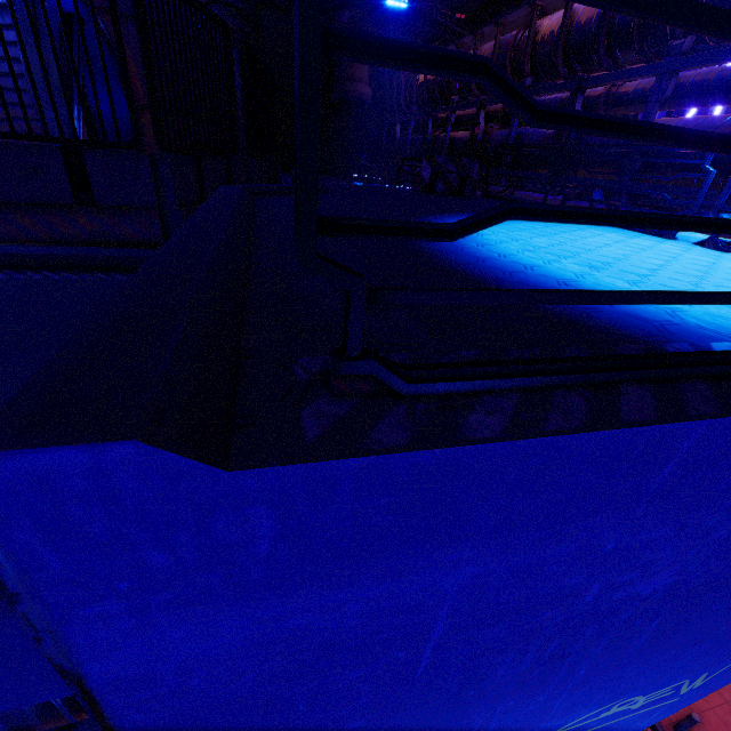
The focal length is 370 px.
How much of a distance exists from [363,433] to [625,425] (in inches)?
34.3

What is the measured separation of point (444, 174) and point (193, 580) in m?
10.7

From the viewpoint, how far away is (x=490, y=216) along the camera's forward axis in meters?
1.02

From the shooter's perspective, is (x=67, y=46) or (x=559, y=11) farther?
(x=559, y=11)

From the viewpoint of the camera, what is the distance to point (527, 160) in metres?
11.8

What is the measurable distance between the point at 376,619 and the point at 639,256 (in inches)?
180

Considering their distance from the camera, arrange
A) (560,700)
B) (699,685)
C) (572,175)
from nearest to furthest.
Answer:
(560,700) → (699,685) → (572,175)

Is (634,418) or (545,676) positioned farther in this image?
(545,676)

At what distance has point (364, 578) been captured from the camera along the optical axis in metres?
1.26

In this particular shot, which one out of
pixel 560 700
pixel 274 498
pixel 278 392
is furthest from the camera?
pixel 560 700

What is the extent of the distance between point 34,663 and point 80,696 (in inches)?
7.5

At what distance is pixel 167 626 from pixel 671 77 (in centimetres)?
1123

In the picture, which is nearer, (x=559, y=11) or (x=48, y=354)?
(x=48, y=354)

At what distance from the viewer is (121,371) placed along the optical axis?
1.00 m

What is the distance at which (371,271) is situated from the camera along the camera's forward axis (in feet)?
8.32

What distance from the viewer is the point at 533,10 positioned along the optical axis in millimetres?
10750

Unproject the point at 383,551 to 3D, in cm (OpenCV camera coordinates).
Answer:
(6, 61, 120)

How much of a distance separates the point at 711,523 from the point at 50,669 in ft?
9.18

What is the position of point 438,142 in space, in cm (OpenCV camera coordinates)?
(349, -1074, 1758)

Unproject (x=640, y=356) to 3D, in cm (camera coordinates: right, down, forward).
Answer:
(110, -3, 147)

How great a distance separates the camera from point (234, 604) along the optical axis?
116cm

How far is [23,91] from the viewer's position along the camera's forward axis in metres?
7.47

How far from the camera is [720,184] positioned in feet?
22.9
